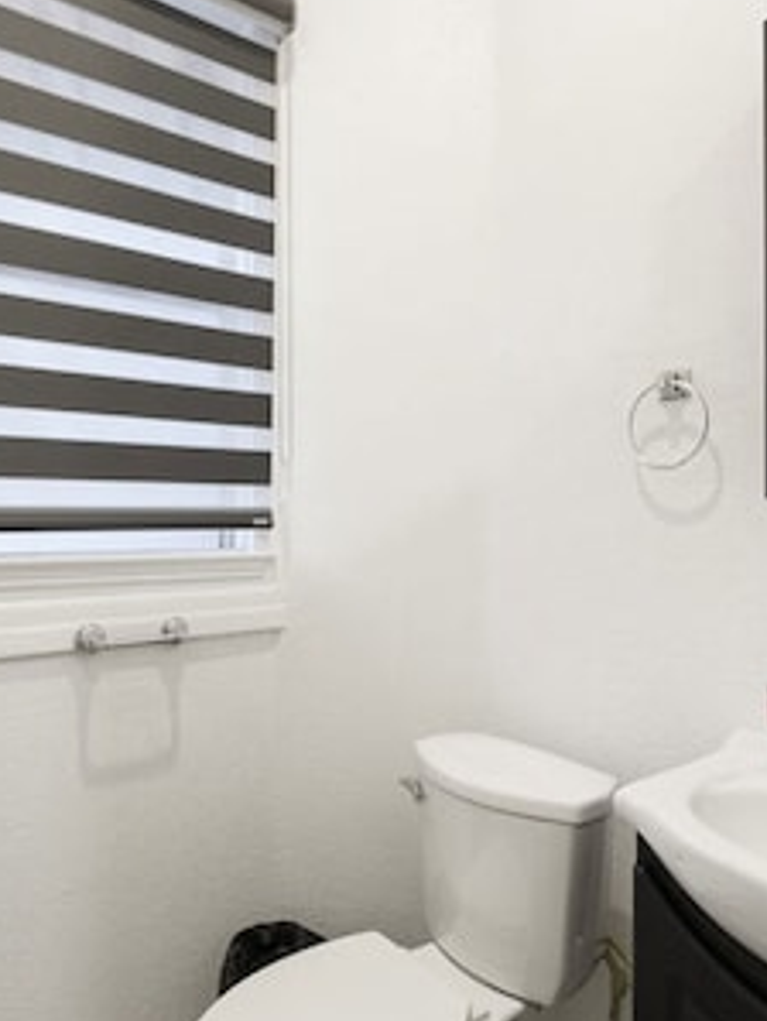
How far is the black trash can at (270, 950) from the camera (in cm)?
153.6
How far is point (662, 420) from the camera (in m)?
1.270
